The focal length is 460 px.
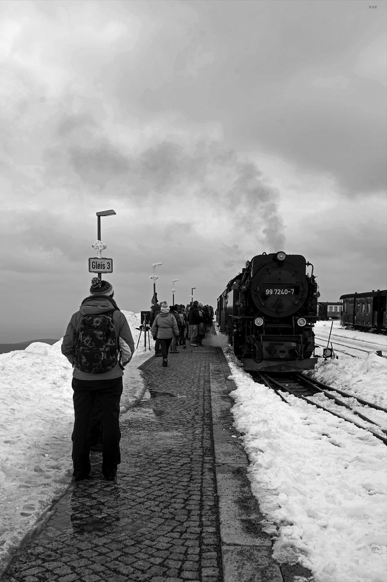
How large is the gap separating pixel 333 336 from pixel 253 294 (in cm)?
2091

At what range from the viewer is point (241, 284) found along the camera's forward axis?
14812mm

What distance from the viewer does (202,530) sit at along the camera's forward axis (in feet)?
11.0

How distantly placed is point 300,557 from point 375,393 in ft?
24.1

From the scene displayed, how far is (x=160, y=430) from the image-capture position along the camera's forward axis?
623cm

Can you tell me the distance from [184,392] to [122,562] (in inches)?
252

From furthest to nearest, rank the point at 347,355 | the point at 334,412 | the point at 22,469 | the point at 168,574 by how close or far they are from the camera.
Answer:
the point at 347,355 > the point at 334,412 > the point at 22,469 > the point at 168,574

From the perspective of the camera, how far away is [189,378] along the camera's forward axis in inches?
437

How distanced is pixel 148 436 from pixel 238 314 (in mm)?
8447

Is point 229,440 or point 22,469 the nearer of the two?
point 22,469

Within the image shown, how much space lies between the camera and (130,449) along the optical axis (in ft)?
17.7

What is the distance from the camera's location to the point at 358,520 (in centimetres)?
372

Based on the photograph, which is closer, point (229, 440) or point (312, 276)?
point (229, 440)

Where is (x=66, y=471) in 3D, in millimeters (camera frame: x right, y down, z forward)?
(-1228, 1745, 4457)

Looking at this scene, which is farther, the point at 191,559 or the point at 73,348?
the point at 73,348

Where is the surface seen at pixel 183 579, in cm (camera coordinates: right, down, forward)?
(-6, 172, 274)

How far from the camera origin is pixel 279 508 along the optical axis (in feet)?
12.1

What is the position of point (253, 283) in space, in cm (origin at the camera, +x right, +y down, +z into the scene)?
(178, -23, 1358)

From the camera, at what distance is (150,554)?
301 cm

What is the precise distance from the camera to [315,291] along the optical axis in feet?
45.4

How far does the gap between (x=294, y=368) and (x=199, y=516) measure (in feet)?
32.3

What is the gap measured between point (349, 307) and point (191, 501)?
41.3 m

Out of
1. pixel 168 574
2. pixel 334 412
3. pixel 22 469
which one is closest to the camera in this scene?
pixel 168 574
